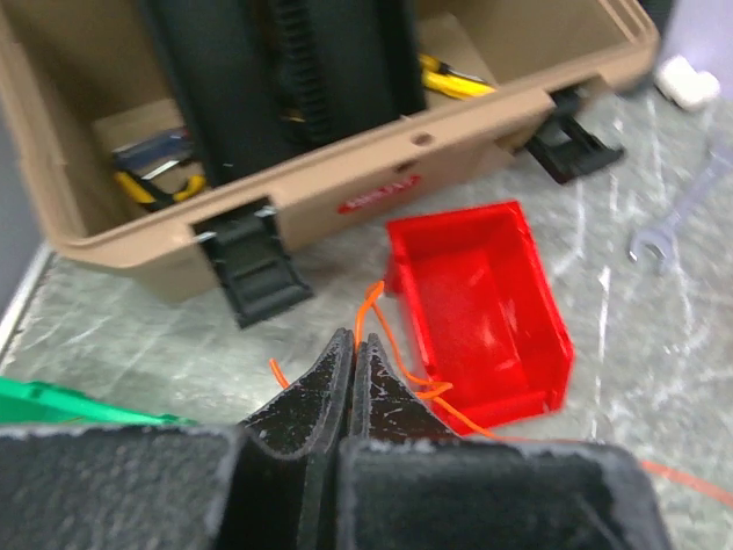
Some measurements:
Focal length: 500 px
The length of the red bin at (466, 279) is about 18cm.
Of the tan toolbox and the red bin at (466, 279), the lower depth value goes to the tan toolbox.
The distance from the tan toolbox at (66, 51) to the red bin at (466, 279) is 38cm.
